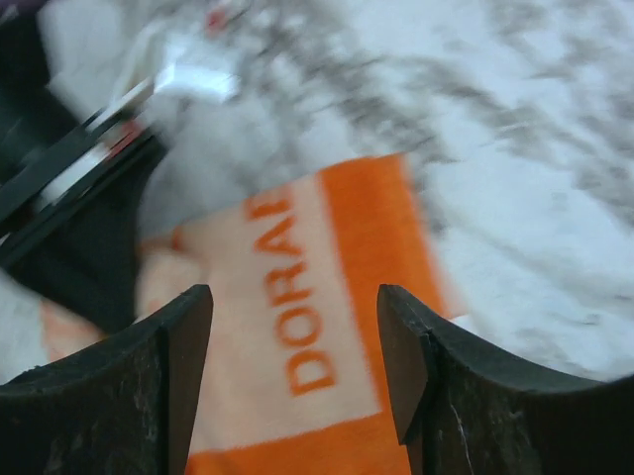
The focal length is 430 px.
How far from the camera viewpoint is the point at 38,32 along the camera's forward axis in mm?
205

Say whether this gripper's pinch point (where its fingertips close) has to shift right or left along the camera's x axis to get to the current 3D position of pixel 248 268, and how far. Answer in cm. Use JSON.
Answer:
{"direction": "left", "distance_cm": 3.5}

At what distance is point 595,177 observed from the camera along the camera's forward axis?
0.29 meters

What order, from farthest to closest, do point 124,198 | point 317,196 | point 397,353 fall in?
point 317,196, point 124,198, point 397,353

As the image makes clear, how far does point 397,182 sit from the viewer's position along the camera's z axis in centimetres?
26.7

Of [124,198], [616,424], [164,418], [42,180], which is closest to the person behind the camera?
[616,424]

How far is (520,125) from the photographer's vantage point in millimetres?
302

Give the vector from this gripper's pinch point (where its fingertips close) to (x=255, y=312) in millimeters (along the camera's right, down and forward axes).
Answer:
(-30, 25, 107)

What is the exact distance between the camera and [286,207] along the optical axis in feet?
0.89

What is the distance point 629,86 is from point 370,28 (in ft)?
0.63

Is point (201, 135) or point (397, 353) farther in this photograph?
point (201, 135)

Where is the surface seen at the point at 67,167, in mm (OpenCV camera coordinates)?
(-111, -31, 189)

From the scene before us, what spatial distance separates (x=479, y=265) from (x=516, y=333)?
47 millimetres

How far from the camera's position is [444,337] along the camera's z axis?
0.09 meters

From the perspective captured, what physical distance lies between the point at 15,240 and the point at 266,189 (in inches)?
5.91

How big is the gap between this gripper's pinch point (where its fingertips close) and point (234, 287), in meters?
0.12

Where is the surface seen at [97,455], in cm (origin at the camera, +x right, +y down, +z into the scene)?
(-3.6, 3.6, 6.9)

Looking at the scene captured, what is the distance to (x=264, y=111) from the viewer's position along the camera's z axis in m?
0.31

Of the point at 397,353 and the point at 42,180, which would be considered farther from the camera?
the point at 42,180

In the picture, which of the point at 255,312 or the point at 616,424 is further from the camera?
the point at 255,312

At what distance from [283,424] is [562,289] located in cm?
19.2

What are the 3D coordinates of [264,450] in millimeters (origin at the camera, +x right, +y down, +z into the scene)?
(-29, 119, 236)

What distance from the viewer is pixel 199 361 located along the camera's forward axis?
13.2 cm

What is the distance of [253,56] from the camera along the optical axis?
32.7 centimetres

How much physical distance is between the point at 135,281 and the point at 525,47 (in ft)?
1.04

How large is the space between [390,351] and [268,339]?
13.2 centimetres

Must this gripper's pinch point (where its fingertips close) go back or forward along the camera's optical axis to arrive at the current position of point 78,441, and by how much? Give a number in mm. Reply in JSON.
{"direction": "back", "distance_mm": 85}
